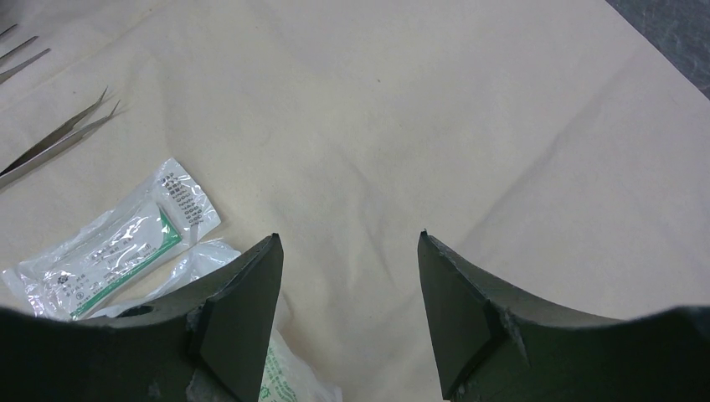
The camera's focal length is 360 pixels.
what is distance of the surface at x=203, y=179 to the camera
The scene depth at the surface at x=203, y=179 is 25.7 cm.
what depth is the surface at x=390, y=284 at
From the viewpoint of this photo, the surface at x=390, y=284 is 25.9 cm away.
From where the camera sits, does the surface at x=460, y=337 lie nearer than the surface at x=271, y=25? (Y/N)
Y.
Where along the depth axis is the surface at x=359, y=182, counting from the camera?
From the viewpoint of this photo, the surface at x=359, y=182 is 27.2 cm away.
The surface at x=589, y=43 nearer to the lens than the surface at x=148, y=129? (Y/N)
N.
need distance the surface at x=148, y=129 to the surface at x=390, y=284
Going straight from the surface at x=148, y=129 to the surface at x=390, y=284 covers 20.6 cm.
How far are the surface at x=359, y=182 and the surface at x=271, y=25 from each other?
The surface at x=359, y=182 and the surface at x=271, y=25 sit about 14.7 cm from each other.
